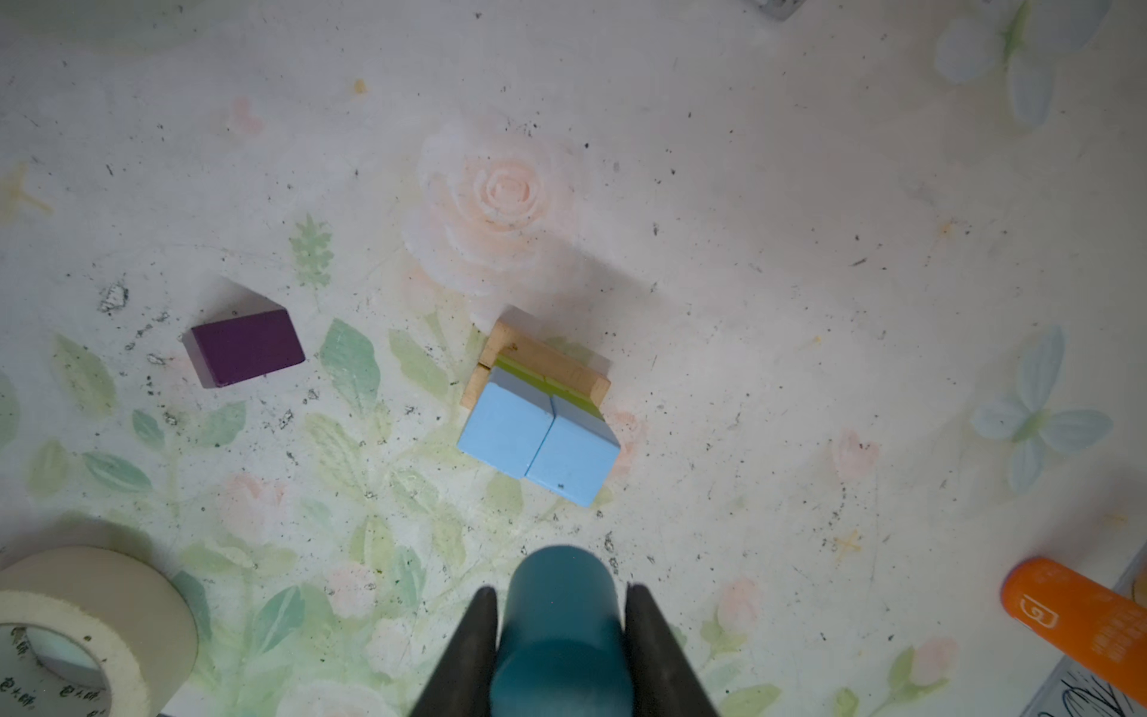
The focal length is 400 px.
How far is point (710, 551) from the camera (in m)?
0.285
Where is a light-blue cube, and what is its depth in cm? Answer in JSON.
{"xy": [511, 416], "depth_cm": 15.7}
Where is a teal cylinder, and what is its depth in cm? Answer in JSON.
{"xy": [559, 668], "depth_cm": 7.8}
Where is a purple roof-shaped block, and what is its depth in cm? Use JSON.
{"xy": [248, 347], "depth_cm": 21.0}
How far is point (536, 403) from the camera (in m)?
0.161
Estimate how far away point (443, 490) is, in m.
0.256
